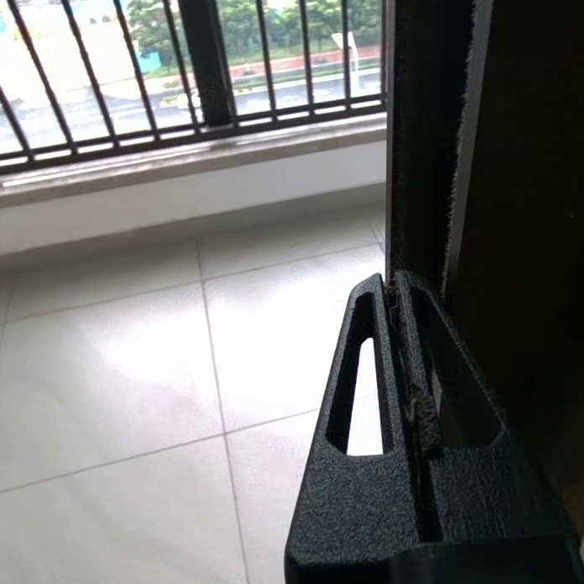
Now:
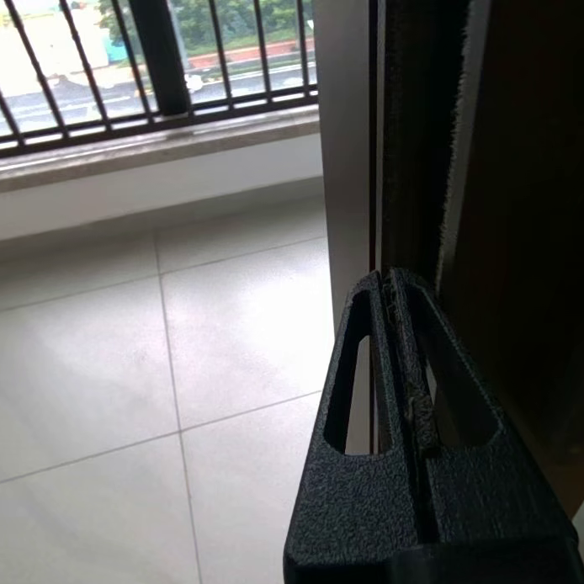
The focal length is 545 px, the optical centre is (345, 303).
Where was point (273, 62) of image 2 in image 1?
[315, 74]
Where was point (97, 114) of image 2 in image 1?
[146, 125]
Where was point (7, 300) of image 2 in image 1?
[56, 303]
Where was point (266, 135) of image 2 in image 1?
[307, 146]
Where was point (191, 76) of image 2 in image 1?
[235, 87]
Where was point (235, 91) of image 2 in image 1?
[279, 103]
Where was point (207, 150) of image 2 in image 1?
[250, 160]
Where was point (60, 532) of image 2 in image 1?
[110, 528]
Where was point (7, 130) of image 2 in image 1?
[62, 139]
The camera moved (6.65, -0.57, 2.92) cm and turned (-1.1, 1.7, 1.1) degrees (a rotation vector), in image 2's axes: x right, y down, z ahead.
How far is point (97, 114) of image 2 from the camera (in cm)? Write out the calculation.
Same point in image 1: (146, 125)
Lens distortion: small
With the camera's turn undone = (146, 125) rotated by (1.1, -1.7, -1.1) degrees = (123, 115)
Disparity in x = 123 - 97 = 26 px
Pixels from centre = 123 - 345 = -222 px
Depth = (focal length * move right - pixels from centre * move ahead) / disparity = (545 * 6.65 - (-222) * 2.92) / 26 = (3624.25 - (-648.24)) / 26 = 4272.49 / 26 = 164.3 cm
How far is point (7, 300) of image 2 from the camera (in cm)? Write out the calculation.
Same point in image 1: (56, 303)
Lens distortion: small
With the camera's turn undone = (56, 303) rotated by (1.1, -1.7, -1.1) degrees = (35, 298)
Disparity in x = 35 - 7 = 28 px
Pixels from centre = 35 - 345 = -310 px
Depth = (focal length * move right - pixels from centre * move ahead) / disparity = (545 * 6.65 - (-310) * 2.92) / 28 = (3624.25 - (-905.2)) / 28 = 4529.45 / 28 = 161.8 cm
